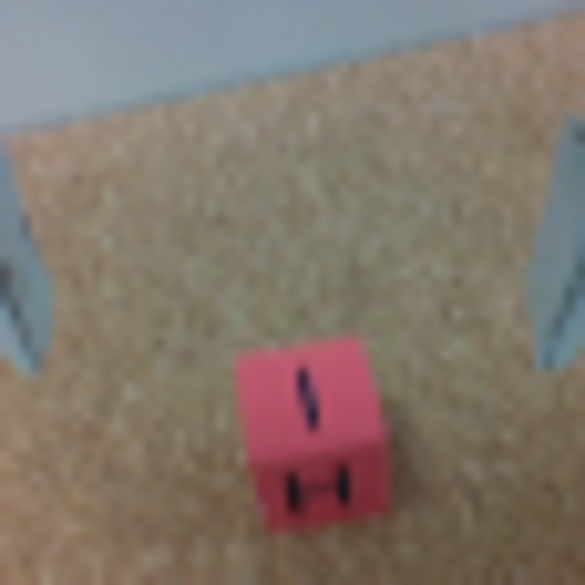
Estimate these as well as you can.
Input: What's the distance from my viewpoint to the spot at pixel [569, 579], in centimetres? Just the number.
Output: 27.3
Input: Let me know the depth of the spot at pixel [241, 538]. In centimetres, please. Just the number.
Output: 28.9
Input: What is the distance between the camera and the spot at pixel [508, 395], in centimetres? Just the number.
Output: 31.1
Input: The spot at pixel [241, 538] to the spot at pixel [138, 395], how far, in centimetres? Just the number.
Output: 5.8
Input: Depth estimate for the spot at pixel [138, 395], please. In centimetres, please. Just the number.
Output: 32.1
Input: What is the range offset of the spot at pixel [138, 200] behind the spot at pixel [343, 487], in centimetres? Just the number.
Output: 9.6
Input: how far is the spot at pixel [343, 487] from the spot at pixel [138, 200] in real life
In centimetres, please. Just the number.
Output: 14.3
